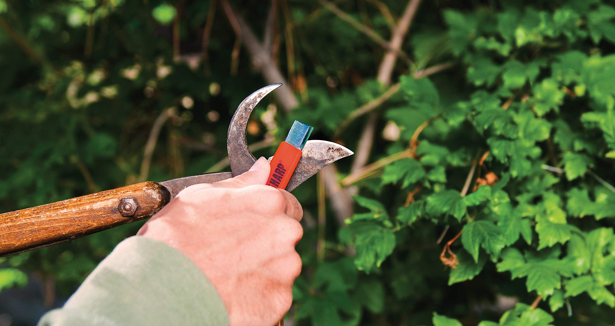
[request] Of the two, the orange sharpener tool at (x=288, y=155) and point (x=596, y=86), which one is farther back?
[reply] My answer is point (x=596, y=86).
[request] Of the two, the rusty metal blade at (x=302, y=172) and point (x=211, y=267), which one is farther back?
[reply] My answer is the rusty metal blade at (x=302, y=172).
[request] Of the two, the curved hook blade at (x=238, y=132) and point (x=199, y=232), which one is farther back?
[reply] My answer is the curved hook blade at (x=238, y=132).
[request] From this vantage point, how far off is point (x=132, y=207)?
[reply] 24.7 centimetres, roughly.
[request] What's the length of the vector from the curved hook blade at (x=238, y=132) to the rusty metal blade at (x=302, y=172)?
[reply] It comes to 4.8 centimetres.
